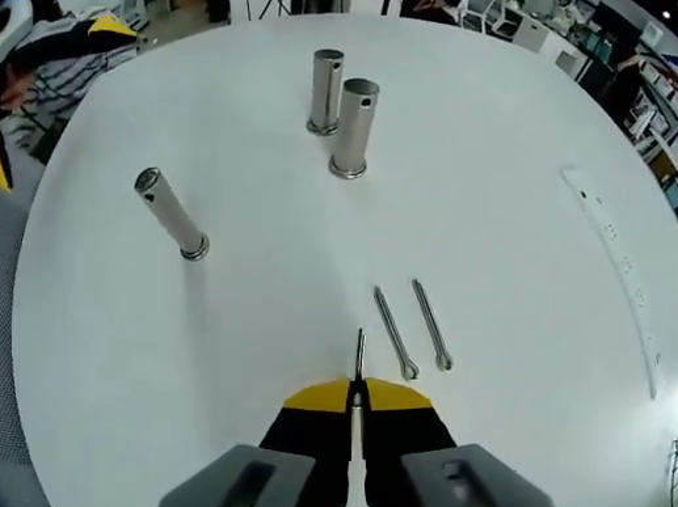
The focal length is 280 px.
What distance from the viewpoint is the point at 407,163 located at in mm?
201

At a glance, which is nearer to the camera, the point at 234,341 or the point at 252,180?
the point at 234,341

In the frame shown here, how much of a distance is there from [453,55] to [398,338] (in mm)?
437

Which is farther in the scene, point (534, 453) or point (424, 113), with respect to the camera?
point (424, 113)

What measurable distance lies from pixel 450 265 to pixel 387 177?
76 mm

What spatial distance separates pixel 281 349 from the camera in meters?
0.136

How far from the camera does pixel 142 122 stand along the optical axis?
0.685ft

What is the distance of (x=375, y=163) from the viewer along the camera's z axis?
0.197 m

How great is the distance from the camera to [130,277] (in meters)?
0.143

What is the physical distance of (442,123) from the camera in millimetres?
232

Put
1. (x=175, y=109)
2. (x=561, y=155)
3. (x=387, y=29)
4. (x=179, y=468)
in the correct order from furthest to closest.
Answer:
(x=387, y=29), (x=561, y=155), (x=175, y=109), (x=179, y=468)

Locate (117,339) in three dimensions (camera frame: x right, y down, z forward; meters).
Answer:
(-0.137, 0.053, 0.124)

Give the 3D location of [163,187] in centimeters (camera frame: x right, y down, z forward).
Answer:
(-7.7, -2.9, 10.2)

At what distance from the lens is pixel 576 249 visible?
185mm

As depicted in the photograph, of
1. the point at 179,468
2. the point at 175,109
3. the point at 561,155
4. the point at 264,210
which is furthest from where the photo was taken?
the point at 561,155

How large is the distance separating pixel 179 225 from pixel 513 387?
0.701ft

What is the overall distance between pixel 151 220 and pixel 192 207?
0.033 m

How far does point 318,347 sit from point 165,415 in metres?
0.098

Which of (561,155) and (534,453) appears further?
(561,155)

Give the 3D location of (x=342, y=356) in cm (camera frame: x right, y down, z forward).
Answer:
(0.2, 5.4, 13.7)

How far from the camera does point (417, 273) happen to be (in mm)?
162

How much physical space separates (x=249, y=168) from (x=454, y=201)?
15.1 centimetres

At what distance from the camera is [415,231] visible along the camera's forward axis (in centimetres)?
17.4
